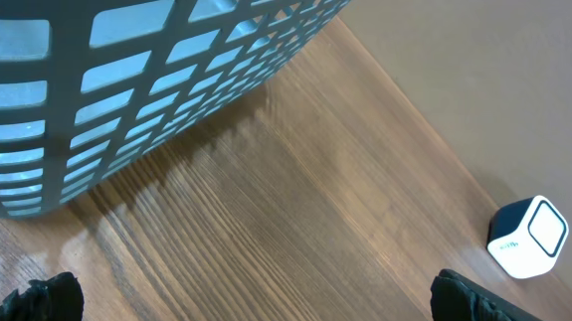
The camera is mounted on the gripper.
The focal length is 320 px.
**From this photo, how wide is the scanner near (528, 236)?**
That'd be about 5.5 in.

